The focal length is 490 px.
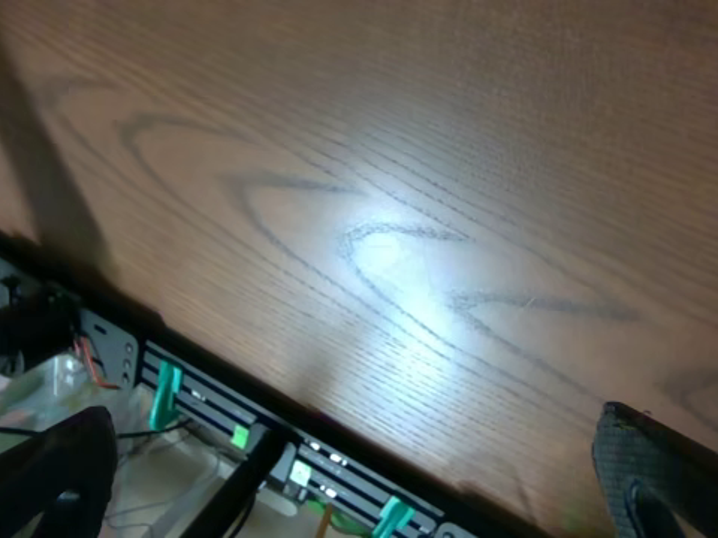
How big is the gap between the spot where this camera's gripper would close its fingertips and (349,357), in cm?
29.9

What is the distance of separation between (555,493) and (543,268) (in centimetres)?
17.9

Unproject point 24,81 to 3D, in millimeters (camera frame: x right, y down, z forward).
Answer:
(-297, -167, 421)

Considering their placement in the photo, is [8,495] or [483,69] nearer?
[8,495]

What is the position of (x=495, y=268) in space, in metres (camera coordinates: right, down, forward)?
(0.091, 0.000, 0.324)

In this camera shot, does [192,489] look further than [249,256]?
Yes

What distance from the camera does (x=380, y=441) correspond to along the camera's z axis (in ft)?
1.344

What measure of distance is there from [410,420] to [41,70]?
1.414ft

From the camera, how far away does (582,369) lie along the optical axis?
12.80 inches

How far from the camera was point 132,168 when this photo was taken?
1.340 feet

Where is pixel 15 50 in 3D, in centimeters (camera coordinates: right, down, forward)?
(-29.9, -19.1, 41.2)

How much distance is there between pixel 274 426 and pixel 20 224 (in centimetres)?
33.6

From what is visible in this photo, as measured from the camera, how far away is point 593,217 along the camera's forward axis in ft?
0.958

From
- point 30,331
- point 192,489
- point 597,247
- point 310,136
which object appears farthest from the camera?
point 192,489

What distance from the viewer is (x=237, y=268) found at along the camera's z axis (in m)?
0.403

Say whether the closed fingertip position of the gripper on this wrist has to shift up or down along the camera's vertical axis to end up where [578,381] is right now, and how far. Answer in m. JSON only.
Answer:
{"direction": "down", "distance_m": 0.042}

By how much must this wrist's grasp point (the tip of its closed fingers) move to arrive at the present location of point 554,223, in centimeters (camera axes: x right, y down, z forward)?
(12.2, -6.3, 20.6)

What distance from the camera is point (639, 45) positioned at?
0.256 m

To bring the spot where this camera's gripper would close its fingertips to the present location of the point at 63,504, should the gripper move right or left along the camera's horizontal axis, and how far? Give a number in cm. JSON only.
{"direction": "left", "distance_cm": 4.9}

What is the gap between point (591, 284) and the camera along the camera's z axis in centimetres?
30.5

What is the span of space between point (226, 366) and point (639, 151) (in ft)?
1.193

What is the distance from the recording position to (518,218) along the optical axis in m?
0.308

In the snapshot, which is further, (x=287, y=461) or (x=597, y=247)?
(x=287, y=461)

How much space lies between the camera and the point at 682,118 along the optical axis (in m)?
0.260

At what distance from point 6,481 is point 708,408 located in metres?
0.362

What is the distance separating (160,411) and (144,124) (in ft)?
0.850

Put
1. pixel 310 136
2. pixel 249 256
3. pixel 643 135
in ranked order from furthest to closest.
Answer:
pixel 249 256 > pixel 310 136 > pixel 643 135
